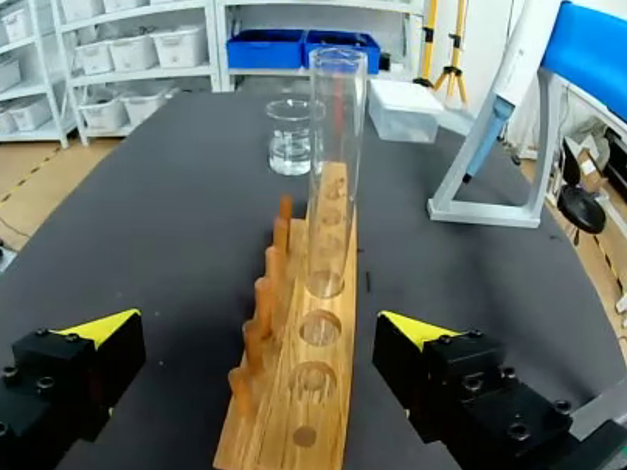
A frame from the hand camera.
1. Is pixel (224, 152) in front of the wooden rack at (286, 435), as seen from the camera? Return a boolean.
false
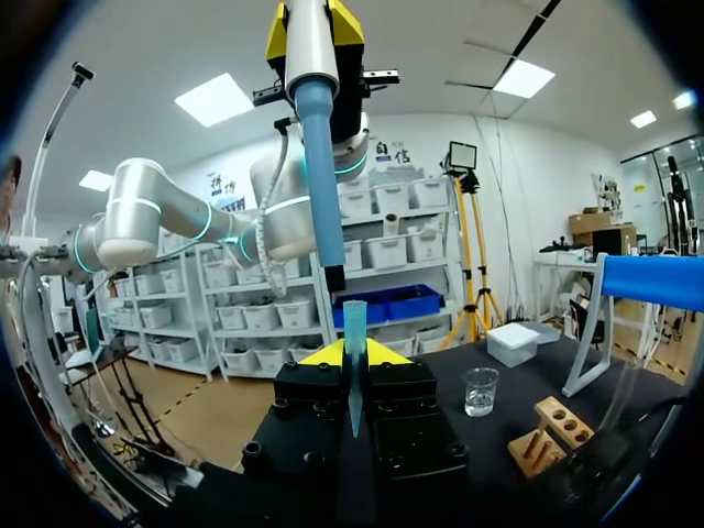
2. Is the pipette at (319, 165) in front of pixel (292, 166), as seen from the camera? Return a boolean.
true
